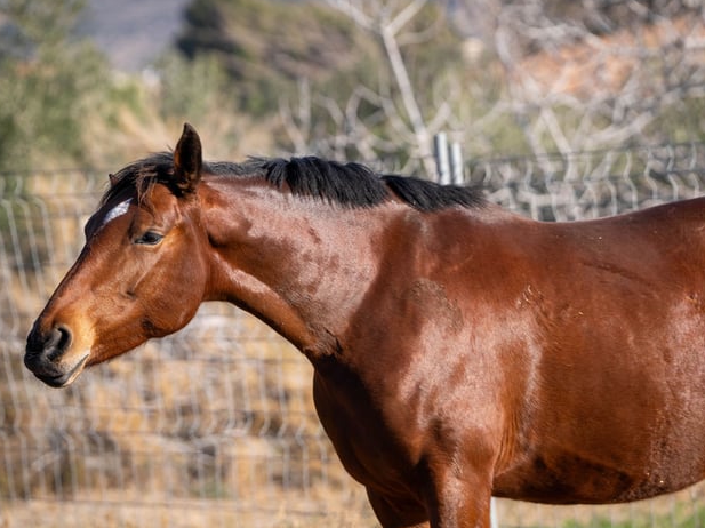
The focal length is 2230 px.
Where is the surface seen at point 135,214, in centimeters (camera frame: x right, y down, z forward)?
(-71, -16, 734)

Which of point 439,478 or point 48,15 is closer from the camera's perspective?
point 439,478

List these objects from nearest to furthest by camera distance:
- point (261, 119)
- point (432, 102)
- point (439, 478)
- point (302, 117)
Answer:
point (439, 478) → point (302, 117) → point (432, 102) → point (261, 119)

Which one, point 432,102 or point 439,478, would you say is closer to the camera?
point 439,478

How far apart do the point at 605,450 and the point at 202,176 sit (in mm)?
1713

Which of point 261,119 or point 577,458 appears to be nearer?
point 577,458

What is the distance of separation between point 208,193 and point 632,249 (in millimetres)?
1634

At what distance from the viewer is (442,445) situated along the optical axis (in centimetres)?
733

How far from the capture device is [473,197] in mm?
8287

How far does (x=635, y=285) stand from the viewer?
26.3 feet

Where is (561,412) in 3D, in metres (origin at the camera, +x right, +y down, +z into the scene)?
(0.73, 0.51, 7.76)

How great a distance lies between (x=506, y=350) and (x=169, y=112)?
30.9 meters

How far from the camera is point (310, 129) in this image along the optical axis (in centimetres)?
3246

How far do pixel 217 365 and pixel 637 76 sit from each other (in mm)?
8711

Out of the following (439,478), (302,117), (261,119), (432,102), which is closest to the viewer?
(439,478)

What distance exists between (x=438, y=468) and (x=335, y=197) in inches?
44.4

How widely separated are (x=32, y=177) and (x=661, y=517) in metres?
12.1

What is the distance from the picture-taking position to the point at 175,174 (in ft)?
24.4

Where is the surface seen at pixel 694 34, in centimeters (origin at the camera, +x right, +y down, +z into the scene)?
(362, -243, 2364)

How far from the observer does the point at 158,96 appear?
4256cm

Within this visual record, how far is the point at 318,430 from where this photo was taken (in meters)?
16.6

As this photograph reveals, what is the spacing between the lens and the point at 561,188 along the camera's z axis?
1415 centimetres

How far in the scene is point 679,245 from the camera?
8.24 meters
